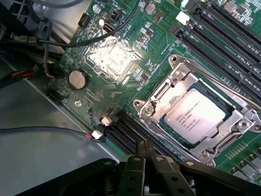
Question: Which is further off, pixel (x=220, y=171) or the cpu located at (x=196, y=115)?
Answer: The cpu located at (x=196, y=115) is the more distant one.

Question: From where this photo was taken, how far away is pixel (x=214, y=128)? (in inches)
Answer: Depth: 6.3 in.

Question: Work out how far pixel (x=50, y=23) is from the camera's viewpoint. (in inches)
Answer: 7.4 in or so.

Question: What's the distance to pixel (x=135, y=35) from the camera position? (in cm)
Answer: Close to 16.7 cm.

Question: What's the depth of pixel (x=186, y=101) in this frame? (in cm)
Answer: Around 16.1 cm.

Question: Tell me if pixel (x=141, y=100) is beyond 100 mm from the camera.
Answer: yep

